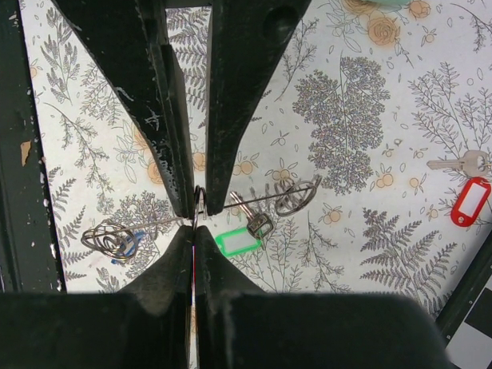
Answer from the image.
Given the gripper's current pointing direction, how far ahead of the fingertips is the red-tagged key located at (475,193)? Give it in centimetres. 11.8 centimetres in the pointing direction.
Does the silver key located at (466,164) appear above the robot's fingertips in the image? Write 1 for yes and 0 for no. 1.
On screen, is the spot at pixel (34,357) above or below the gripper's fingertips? In the picture, the spot at pixel (34,357) is below the gripper's fingertips.
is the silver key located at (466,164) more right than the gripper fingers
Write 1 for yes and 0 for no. 1
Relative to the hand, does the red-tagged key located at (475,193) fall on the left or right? Easy: right.
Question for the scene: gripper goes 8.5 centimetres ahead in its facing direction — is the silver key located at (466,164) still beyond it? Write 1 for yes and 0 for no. 1
